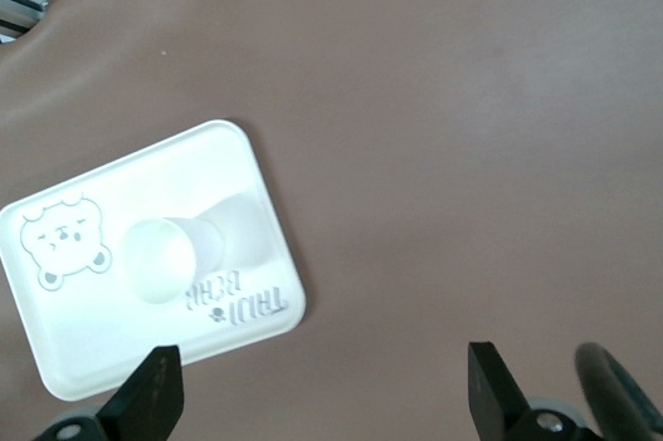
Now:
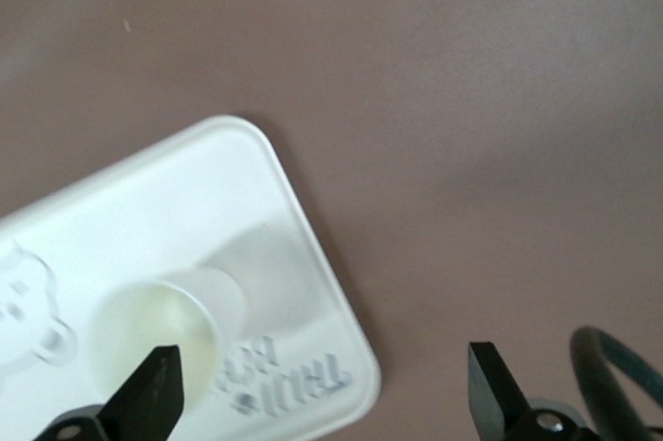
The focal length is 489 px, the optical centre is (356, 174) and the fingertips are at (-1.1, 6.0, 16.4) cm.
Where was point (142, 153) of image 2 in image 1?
[165, 139]
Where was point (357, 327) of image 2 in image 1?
[295, 271]
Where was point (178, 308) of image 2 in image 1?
[177, 240]
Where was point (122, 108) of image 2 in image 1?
[156, 108]
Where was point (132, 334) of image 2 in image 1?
[147, 255]
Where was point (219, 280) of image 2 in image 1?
[206, 229]
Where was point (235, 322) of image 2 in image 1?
[215, 258]
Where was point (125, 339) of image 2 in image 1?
[142, 258]
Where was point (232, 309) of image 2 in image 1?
[213, 249]
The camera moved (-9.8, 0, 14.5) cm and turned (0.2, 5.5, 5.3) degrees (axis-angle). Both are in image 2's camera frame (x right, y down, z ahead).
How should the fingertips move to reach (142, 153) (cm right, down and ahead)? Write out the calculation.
Same point in image 1: (165, 139)
Lens distortion: small
Corrected for the turn = (165, 139) rotated by (-0.2, -5.5, -5.3) degrees = (106, 160)
Parallax in x = 106 - 142 = -36 px
Pixels from centre = 106 - 356 = -250 px
Depth = (focal length * move right - pixels from centre * move ahead) / parallax = (489 * (-9.8) - (-250) * 14.5) / (-36) = (-4792.2 - (-3625)) / (-36) = -1167.2 / (-36) = 32.4 cm
Right of the camera = (x - centre x) * depth / focal length = (142 - 356) * 32.4 / 489 = -14.2 cm
Down from the camera = (y - centre y) * depth / focal length = (153 - 174) * 32.4 / 489 = -1.4 cm
From the fingertips = (right, down, depth) - fingertips = (-14.2, -1.4, 32.4) - (-1.1, 6.0, 16.4) = (-13.1, -7.4, 16.0) cm
Between the fingers? no
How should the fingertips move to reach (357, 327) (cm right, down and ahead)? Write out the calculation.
Same point in image 1: (295, 271)
Lens distortion: small
Corrected for the turn = (295, 271) rotated by (-0.2, -5.5, -5.3) degrees = (256, 282)
Parallax in x = 256 - 357 = -101 px
Pixels from centre = 256 - 356 = -100 px
Depth = (focal length * move right - pixels from centre * move ahead) / parallax = (489 * (-9.8) - (-100) * 14.5) / (-101) = (-4792.2 - (-1450)) / (-101) = -3342.2 / (-101) = 33.1 cm
Right of the camera = (x - centre x) * depth / focal length = (357 - 356) * 33.1 / 489 = 0.1 cm
Down from the camera = (y - centre y) * depth / focal length = (327 - 174) * 33.1 / 489 = 10.4 cm
From the fingertips = (right, down, depth) - fingertips = (0.1, 10.4, 33.1) - (-1.1, 6.0, 16.4) = (1.2, 4.4, 16.7) cm
Between the fingers? no
